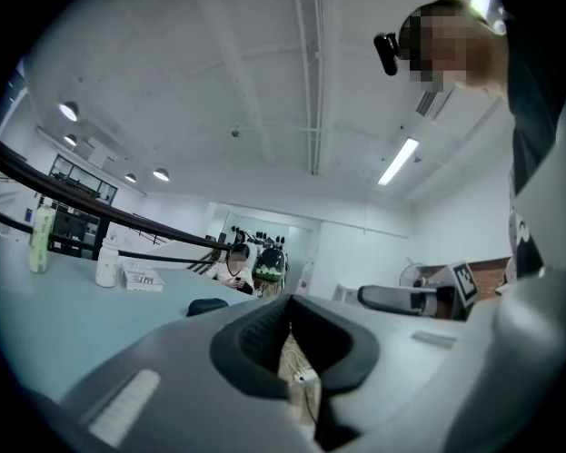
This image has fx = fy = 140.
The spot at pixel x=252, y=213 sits 537 centimeters from the camera.
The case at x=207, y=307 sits 44 centimeters from the camera.
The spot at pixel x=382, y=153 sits 237 centimeters from the camera.
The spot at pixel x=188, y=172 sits 433 centimeters from the camera.
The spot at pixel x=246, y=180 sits 393 centimeters from the camera.
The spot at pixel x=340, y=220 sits 332 centimeters from the camera.
